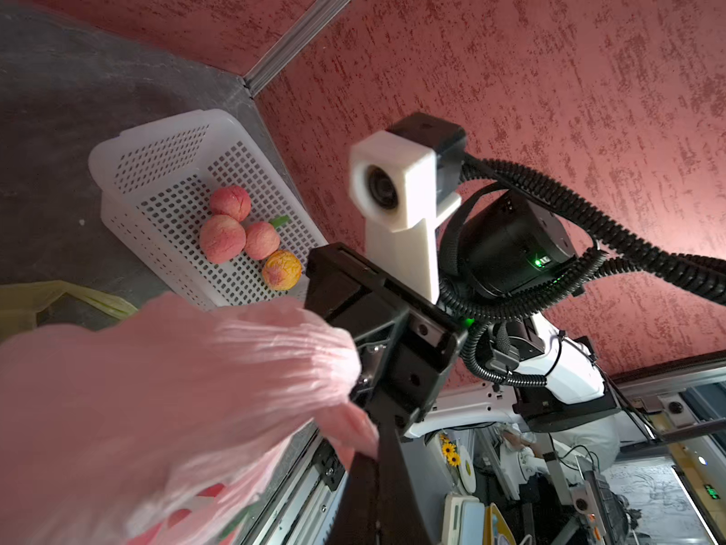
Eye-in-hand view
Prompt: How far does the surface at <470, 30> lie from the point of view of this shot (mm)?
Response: 612 mm

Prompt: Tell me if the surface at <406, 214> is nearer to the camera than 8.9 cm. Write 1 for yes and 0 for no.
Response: 0

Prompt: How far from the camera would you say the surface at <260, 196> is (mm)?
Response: 567 mm

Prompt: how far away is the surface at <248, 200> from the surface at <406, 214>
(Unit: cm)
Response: 47.4 cm

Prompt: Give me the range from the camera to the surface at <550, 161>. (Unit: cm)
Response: 62.1 cm

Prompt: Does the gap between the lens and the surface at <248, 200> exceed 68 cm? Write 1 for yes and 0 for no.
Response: 0

